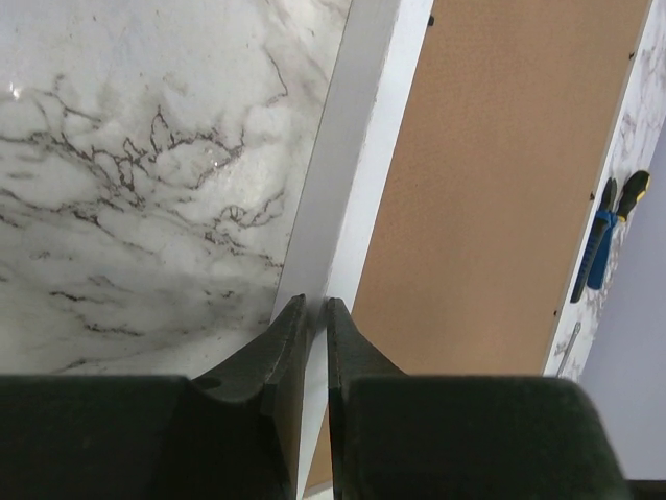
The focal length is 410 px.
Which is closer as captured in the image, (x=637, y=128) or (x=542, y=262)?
(x=542, y=262)

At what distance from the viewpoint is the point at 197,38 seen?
0.122m

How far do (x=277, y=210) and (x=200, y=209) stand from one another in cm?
3.1

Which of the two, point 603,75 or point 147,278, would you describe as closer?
point 147,278

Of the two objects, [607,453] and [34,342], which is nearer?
[607,453]

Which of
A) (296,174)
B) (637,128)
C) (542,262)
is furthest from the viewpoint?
(637,128)

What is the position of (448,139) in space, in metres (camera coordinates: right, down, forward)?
(0.058, -0.056, 0.205)

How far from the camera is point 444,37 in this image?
0.609 feet

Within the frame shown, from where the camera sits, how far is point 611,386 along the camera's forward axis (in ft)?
2.091

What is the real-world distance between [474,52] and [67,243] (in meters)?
0.198

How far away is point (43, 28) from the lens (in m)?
0.097

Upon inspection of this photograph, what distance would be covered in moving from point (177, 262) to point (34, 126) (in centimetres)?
5.3

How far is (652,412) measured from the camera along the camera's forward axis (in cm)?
60.3

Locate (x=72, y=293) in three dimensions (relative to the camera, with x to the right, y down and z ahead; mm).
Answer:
(-72, 12, 113)

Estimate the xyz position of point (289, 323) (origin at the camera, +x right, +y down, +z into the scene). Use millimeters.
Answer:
(-12, 21, 115)

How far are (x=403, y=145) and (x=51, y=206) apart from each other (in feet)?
0.440

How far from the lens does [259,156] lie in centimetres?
14.6

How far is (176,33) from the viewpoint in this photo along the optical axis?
0.118 m

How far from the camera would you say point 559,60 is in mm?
272

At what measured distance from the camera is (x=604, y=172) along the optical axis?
0.382m

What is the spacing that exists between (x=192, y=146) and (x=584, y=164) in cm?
33.9

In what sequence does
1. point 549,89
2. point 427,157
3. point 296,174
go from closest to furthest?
point 296,174 < point 427,157 < point 549,89

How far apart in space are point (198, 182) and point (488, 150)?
170 mm
